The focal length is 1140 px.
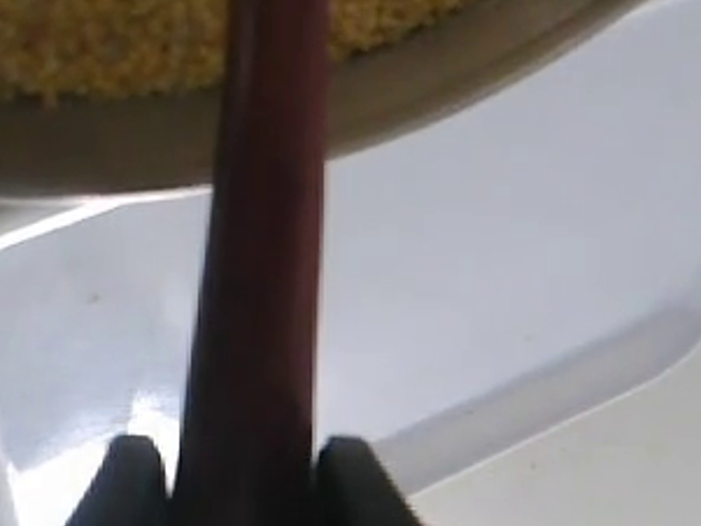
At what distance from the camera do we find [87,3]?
10.6cm

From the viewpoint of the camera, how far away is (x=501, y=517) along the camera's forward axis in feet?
1.561

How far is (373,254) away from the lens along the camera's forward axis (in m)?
0.282

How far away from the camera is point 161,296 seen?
0.248 m

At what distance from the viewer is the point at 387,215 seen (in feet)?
0.895

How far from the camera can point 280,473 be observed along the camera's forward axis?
0.353 feet

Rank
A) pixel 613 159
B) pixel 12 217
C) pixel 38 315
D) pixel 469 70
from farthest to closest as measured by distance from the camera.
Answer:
pixel 613 159 > pixel 38 315 > pixel 12 217 > pixel 469 70

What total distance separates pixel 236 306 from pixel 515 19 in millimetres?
48

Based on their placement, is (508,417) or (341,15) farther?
(508,417)

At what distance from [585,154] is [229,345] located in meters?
0.210

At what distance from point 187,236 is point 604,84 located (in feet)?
0.362

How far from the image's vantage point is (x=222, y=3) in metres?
0.114

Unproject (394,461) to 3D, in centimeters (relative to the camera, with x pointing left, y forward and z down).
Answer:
(-1.4, 37.2, 6.3)

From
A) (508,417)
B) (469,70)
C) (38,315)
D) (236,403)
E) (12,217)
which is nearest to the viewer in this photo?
(236,403)

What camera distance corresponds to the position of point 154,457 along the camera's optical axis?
111 mm

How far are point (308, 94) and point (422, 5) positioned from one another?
0.028 metres

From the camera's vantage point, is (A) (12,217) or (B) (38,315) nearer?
(A) (12,217)

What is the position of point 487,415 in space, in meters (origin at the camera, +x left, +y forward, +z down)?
(-0.045, 0.386, 0.050)

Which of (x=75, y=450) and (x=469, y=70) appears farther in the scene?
(x=75, y=450)

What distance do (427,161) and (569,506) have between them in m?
0.288

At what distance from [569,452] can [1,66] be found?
1.256ft

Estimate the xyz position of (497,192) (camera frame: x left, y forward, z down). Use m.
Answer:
(-0.036, 0.291, -0.018)

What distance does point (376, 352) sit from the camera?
1.046 ft
